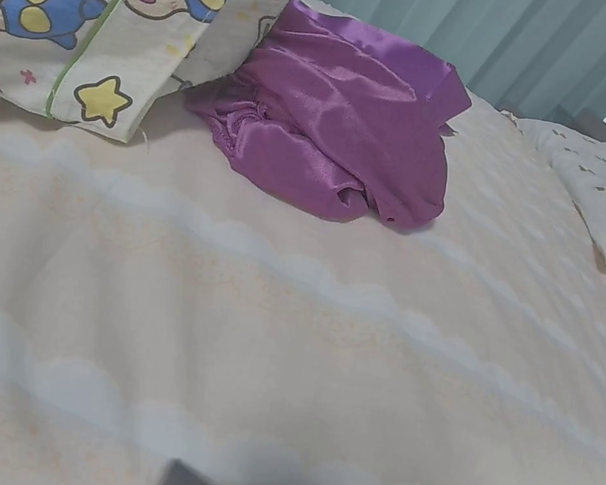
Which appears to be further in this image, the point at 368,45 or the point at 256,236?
the point at 368,45

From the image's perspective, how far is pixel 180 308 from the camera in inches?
3.96

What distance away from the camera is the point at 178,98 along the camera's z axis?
0.602 ft

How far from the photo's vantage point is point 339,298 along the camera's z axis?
0.135m

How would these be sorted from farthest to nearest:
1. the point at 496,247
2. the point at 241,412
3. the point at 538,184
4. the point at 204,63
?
1. the point at 538,184
2. the point at 496,247
3. the point at 204,63
4. the point at 241,412

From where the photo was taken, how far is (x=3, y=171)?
0.346ft

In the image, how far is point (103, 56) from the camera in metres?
0.125

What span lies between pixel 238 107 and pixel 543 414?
237 millimetres

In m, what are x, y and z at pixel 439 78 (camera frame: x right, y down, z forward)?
(0.086, -0.107, 0.208)

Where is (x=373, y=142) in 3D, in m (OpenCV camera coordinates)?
(0.034, -0.049, 0.165)

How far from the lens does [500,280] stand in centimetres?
22.0

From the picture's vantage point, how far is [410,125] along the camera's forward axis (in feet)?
0.557

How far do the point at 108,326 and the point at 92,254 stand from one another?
28 mm

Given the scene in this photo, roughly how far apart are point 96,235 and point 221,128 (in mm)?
91

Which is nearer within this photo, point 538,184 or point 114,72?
point 114,72

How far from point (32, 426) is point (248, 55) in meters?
0.190

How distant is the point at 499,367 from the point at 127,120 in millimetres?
215

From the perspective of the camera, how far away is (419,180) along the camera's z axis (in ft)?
0.583

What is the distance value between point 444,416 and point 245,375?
0.278 ft

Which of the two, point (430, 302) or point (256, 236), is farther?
point (430, 302)

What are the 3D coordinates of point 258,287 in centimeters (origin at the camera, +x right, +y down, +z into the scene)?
(-1.6, 1.6, 12.0)

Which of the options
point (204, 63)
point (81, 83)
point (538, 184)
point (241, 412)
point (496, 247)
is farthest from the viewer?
point (538, 184)

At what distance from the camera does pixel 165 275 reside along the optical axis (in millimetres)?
106
